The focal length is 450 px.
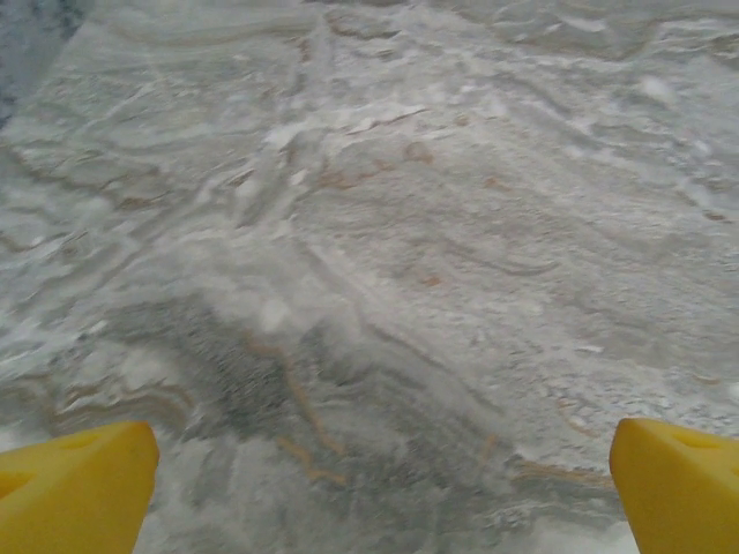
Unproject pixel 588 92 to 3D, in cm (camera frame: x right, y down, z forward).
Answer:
(11.8, -10.2, 24.8)

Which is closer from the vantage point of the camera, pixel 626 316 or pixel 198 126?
pixel 626 316

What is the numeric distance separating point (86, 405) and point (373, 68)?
0.745 feet

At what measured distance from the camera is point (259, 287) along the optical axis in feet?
0.63

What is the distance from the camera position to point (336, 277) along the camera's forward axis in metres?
0.19

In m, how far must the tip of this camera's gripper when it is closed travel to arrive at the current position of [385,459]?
0.07

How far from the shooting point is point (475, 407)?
162 millimetres

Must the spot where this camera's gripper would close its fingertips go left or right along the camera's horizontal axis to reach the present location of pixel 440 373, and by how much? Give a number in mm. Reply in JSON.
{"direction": "right", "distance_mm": 23}

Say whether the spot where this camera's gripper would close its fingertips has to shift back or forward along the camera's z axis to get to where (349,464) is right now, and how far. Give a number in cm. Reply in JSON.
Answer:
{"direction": "forward", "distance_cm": 6.1}

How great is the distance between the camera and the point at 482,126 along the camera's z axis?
238mm

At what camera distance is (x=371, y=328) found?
180mm

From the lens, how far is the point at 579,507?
0.14 meters

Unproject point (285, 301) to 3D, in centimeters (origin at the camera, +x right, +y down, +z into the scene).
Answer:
(-3.7, 1.0, 18.9)

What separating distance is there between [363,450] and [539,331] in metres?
0.08

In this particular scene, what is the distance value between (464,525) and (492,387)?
4.7 centimetres

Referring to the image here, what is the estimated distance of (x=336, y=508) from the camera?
147 mm

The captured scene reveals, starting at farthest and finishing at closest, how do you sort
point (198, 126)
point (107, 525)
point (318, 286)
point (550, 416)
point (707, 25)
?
1. point (707, 25)
2. point (198, 126)
3. point (318, 286)
4. point (550, 416)
5. point (107, 525)

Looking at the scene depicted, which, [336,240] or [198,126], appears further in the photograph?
[198,126]

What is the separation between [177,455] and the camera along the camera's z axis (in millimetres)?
158

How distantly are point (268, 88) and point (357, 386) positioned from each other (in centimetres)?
18.7

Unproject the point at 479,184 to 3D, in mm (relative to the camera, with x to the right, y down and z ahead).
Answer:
(50, -45, 217)

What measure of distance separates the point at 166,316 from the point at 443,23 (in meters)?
0.24

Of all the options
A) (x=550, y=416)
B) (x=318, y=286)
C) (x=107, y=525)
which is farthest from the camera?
(x=318, y=286)

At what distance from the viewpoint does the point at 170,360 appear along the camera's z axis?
0.18m

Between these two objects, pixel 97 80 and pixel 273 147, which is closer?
pixel 273 147

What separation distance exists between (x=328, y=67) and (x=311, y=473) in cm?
22.6

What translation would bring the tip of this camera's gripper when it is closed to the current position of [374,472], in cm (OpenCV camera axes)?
(-0.1, 3.1, 6.0)
